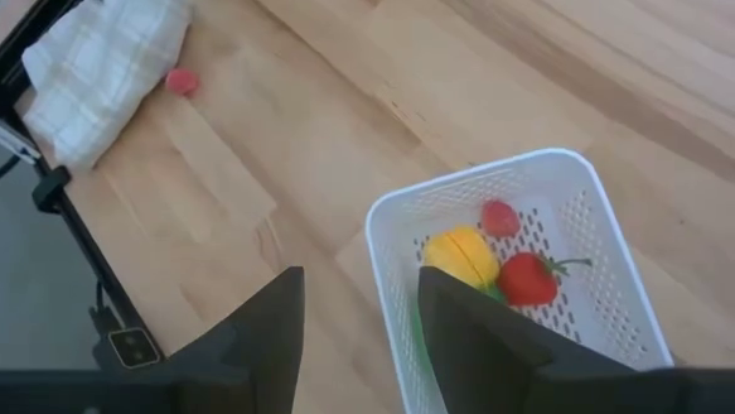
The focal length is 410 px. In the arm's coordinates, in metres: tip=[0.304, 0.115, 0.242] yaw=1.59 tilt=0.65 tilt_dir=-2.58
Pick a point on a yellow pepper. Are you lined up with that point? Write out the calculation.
Yellow pepper: pixel (459, 253)
Where the gripper would land if lowered vertically: (453, 286)
Gap right in the image ≈ 0.010 m
Gap up in the image ≈ 0.024 m
Image right, in the arm's axes = (cos(yaw), sin(yaw)) = (cos(1.59), sin(1.59)) = (-0.019, 1.000)
Image up, in the arm's axes = (-sin(yaw), cos(yaw)) = (-1.000, -0.019)
Move = gap right × image right + gap up × image up = 0.010 × (-0.019, 1.000) + 0.024 × (-1.000, -0.019) = (-0.024, 0.010) m
New position = tip + move = (0.304, 0.115) + (-0.024, 0.010) = (0.280, 0.125) m
Distance to move = √((-0.024)² + 0.010²) = 0.026 m
Lined up (within 0.02 m)? 0.026 ≥ 0.02, so no
